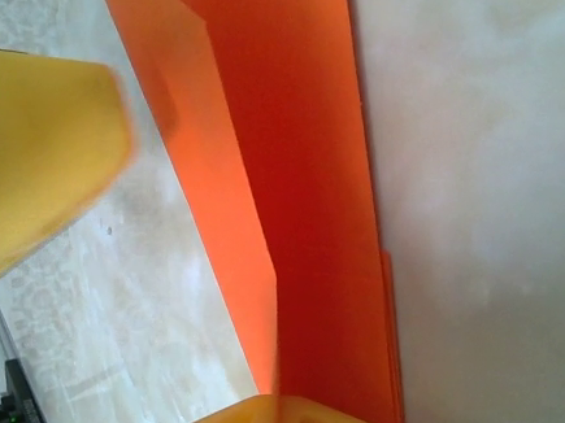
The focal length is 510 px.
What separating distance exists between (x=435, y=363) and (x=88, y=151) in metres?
0.059

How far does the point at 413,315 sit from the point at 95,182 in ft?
0.170

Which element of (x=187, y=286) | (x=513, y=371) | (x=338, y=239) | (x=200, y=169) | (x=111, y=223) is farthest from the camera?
(x=111, y=223)

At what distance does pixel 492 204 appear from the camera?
0.067 meters

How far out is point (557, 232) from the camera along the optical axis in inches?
2.37

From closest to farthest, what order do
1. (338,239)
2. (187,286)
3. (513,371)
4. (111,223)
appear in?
1. (513,371)
2. (338,239)
3. (187,286)
4. (111,223)

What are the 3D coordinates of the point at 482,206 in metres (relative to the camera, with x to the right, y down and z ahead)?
(0.027, -0.001, 0.068)

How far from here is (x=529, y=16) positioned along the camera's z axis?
2.44 inches

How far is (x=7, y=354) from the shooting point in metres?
0.463

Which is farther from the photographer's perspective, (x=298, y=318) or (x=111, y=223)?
(x=111, y=223)

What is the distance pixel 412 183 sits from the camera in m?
0.077

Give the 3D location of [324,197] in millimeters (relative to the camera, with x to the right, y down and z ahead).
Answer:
(7, -2, 87)

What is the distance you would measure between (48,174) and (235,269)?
0.052m

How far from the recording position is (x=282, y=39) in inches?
3.48

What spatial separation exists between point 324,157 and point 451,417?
45 mm

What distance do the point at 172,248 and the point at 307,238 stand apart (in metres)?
0.067

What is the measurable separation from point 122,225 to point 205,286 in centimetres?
6.1

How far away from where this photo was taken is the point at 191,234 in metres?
0.136

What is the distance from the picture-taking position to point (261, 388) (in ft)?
0.368

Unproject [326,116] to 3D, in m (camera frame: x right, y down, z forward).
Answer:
(0.007, -0.016, 0.085)

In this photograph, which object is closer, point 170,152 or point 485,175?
point 485,175

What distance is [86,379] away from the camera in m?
0.237

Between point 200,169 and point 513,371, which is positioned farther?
point 200,169
